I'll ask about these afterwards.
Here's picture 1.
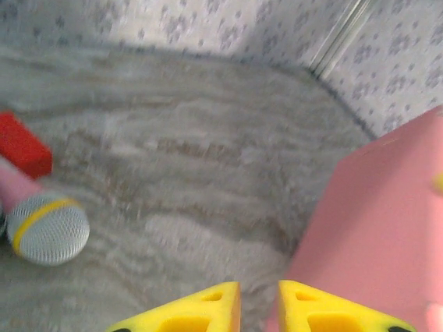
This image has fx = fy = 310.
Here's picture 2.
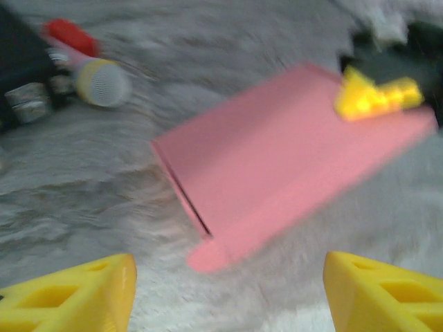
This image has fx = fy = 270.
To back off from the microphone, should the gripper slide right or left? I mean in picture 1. Right
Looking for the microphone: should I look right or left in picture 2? Left
